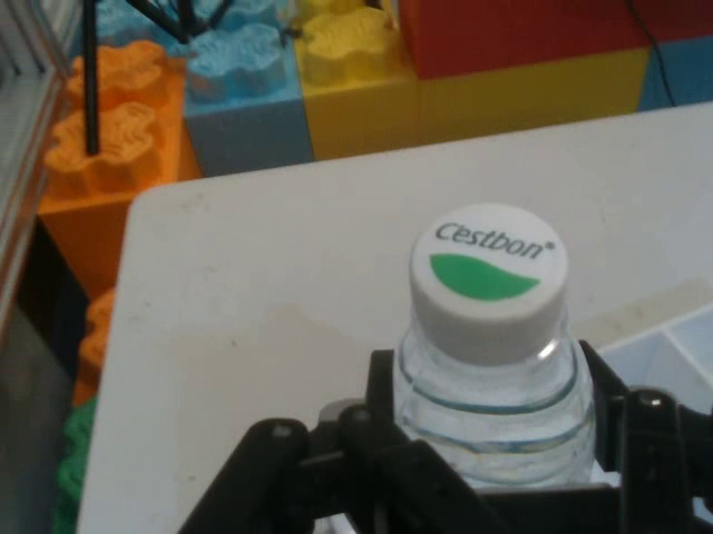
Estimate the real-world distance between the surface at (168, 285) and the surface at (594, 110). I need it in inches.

24.9 in

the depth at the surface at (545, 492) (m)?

0.115 m

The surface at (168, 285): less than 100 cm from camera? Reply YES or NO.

YES

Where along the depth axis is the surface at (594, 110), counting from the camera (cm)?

89.2 cm

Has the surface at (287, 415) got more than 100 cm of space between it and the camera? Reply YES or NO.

NO

